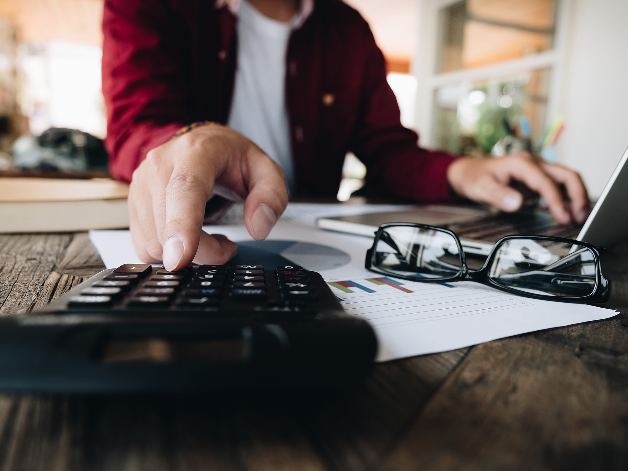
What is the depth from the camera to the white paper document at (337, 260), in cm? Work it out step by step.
Edge pixels: (90, 234), (617, 313)
Physical size across the line of sight: about 36.6 cm
Apparent size = sqrt((617 - 90)^2 + (313 - 234)^2) = 533 px
Focal length: about 390 px
Distance from the camera = focal length * physical size / apparent size = 390 * 36.6 / 533 = 26.8 cm
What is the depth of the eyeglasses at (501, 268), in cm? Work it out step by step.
Edge pixels: (366, 259), (610, 282)
Physical size across the line of sight: about 19.8 cm
Apparent size = sqrt((610 - 366)^2 + (282 - 259)^2) = 245 px
Distance from the camera = focal length * physical size / apparent size = 390 * 19.8 / 245 = 31.5 cm
